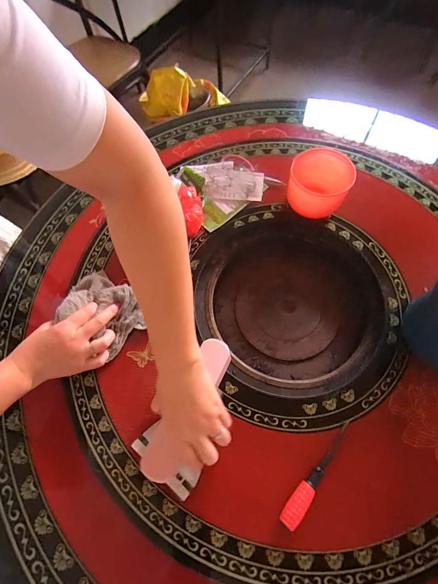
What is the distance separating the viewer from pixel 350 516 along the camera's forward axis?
36.1 cm

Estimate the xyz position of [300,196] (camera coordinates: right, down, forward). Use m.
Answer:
(0.141, -0.164, 0.483)

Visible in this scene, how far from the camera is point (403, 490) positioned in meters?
0.367

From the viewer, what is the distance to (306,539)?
13.96 inches

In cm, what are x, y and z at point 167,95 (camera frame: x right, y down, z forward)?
(-21.1, -80.4, 114.4)

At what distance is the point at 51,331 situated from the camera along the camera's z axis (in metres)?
0.394

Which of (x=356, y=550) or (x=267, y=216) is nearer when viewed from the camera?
(x=356, y=550)

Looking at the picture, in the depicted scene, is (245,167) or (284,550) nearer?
(284,550)

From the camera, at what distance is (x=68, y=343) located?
397 mm

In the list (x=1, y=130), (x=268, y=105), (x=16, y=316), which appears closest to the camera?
(x=1, y=130)

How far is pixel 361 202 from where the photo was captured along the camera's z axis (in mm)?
648

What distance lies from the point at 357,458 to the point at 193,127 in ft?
2.543

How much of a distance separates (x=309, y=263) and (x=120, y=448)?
454mm

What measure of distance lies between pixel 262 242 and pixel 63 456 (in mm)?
669

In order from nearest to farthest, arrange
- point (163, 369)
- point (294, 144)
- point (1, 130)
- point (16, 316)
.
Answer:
point (1, 130), point (163, 369), point (16, 316), point (294, 144)

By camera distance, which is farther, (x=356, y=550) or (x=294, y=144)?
(x=294, y=144)

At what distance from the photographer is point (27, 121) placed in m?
0.194

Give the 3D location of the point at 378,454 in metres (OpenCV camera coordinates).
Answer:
(0.221, 0.225, 0.387)

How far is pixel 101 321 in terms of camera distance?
0.424 meters

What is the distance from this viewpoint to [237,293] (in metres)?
0.547

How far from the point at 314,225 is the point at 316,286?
0.394 ft

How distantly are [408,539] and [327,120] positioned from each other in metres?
1.090

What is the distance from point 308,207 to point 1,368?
1.739ft
